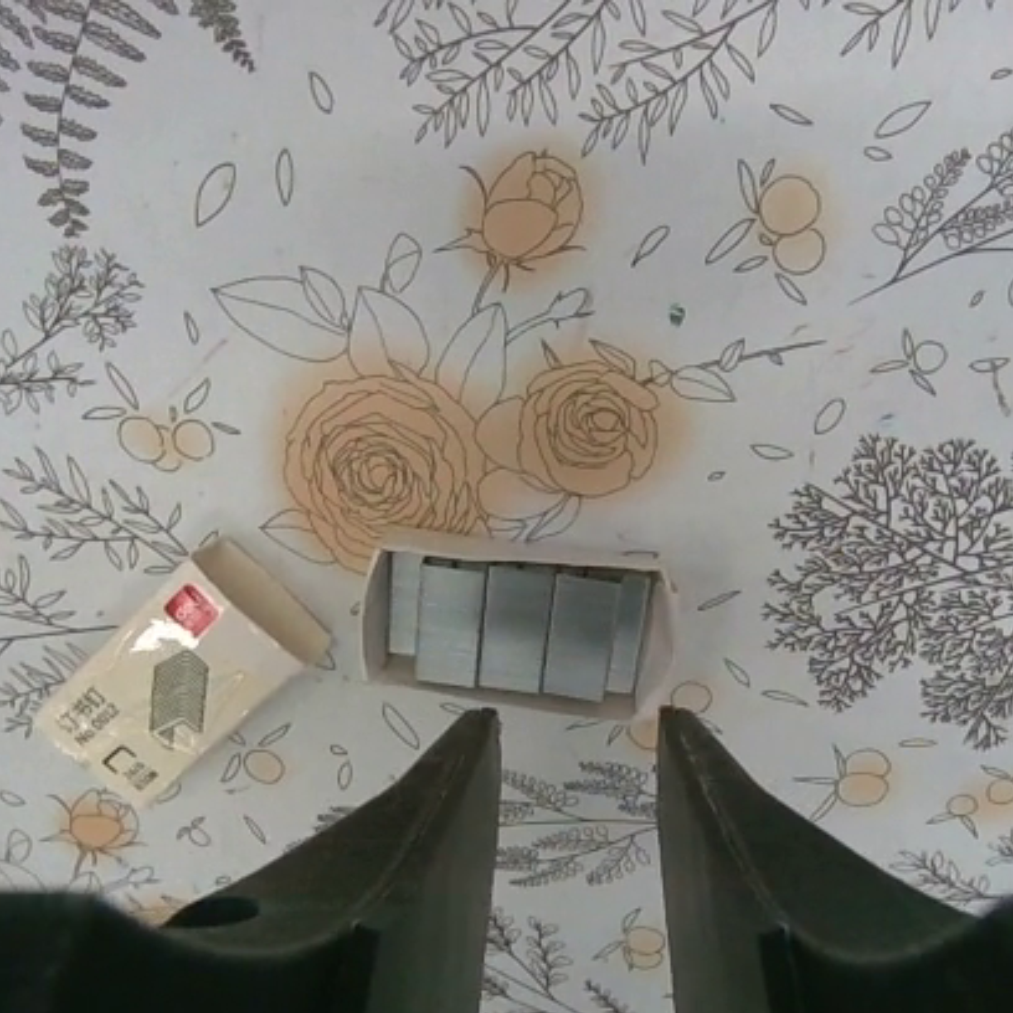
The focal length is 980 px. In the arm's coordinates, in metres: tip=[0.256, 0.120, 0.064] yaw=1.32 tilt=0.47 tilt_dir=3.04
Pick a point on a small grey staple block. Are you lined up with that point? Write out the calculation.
Small grey staple block: at (517, 589)
Spot straight below the gripper: (597, 620)
Gap right in the picture ~ -0.015 m
Gap up in the picture ~ 0.005 m
Picture right, in the arm's axes = (cos(yaw), sin(yaw)) = (cos(1.32), sin(1.32)) = (0.248, 0.969)
Picture up, in the arm's axes = (-sin(yaw), cos(yaw)) = (-0.969, 0.248)
Move = gap right * picture right + gap up * picture up = -0.015 * (0.248, 0.969) + 0.005 * (-0.969, 0.248) = (-0.009, -0.013) m
Target = tip + move = (0.256, 0.120) + (-0.009, -0.013) = (0.247, 0.107) m
Length of the move = sqrt((-0.009)**2 + (-0.013)**2) = 0.016 m
Lined up (within 0.02 m)? 0.016 < 0.02, so yes
